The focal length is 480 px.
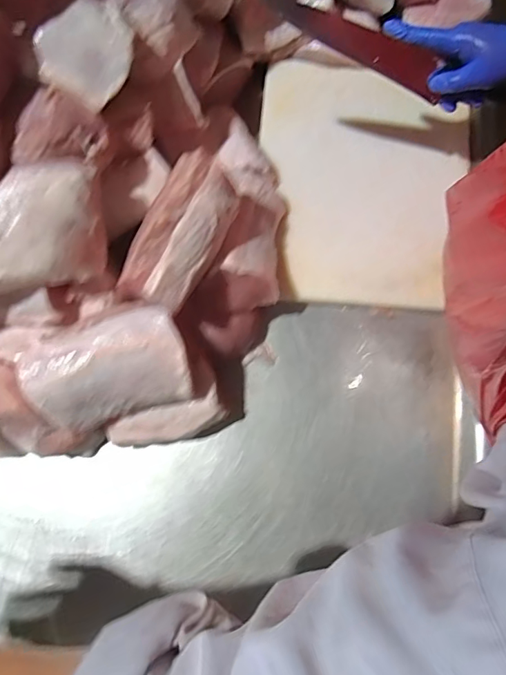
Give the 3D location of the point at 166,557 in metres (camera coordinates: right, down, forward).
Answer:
(-0.107, 0.274, 0.621)

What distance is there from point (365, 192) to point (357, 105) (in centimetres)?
13.2

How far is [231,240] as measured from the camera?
55.1 cm

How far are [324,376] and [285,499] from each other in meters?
0.166

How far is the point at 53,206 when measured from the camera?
1.543ft

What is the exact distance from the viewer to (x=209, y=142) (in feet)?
2.185

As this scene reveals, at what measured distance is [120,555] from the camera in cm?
62.6

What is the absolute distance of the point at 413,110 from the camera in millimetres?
670

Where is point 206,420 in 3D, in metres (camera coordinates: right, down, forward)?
(-0.055, 0.099, 0.587)

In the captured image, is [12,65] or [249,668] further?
[12,65]

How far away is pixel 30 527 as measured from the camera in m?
0.641

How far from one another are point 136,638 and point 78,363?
0.919 ft

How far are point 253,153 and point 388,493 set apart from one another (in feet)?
1.609

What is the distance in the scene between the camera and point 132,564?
2.046 ft

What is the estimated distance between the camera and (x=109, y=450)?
0.643 m

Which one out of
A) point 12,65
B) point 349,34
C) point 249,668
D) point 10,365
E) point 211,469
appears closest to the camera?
point 249,668

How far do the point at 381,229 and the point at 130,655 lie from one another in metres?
0.550

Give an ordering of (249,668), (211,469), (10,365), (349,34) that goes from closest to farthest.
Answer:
(249,668) → (349,34) → (10,365) → (211,469)

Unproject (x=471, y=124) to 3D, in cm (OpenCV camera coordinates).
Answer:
(32.5, -31.7, 67.1)

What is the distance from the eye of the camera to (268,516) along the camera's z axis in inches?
24.38

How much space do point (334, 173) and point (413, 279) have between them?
0.642 ft

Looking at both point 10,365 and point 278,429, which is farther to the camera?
point 278,429

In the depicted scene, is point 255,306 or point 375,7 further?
point 375,7
